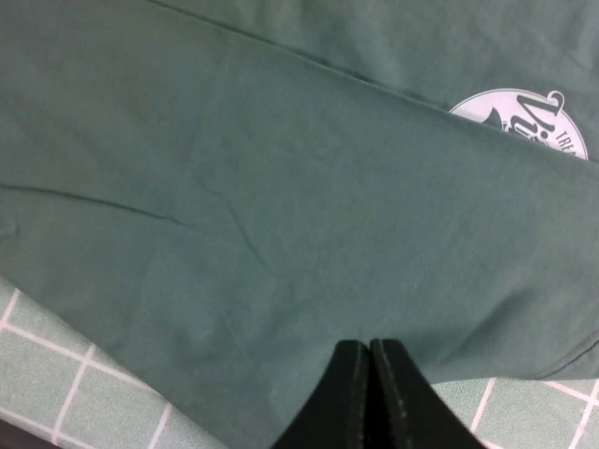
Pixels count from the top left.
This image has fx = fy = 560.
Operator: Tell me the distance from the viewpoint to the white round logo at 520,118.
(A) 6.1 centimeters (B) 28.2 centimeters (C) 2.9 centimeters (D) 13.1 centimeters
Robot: (B) 28.2 centimeters
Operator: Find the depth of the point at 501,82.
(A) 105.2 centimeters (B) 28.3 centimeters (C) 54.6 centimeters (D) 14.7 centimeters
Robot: (B) 28.3 centimeters
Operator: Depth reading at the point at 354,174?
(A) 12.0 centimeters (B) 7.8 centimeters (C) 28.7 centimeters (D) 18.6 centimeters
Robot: (C) 28.7 centimeters
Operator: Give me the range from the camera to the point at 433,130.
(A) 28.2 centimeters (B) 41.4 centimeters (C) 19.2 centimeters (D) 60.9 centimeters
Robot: (A) 28.2 centimeters
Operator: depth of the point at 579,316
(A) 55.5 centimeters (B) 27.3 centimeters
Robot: (B) 27.3 centimeters
